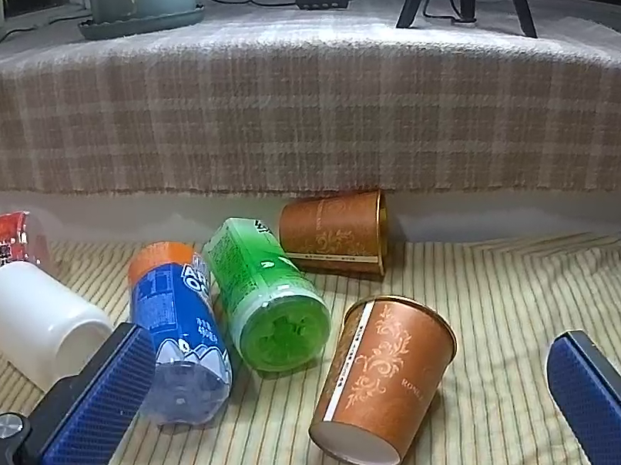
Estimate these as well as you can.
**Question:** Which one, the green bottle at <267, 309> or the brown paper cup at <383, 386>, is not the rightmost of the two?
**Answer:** the green bottle

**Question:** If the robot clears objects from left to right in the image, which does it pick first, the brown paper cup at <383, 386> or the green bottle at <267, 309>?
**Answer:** the green bottle

